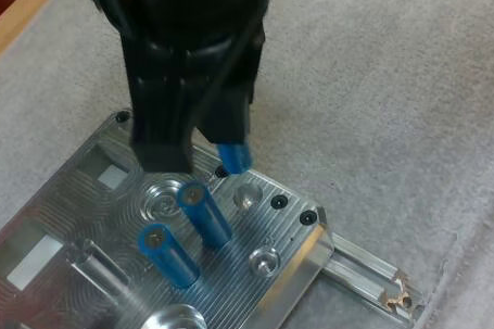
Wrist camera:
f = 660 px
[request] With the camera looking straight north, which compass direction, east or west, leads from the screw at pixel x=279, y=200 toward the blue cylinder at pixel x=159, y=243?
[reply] West
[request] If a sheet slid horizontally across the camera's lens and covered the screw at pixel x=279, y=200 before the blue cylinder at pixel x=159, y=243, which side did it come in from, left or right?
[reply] Right
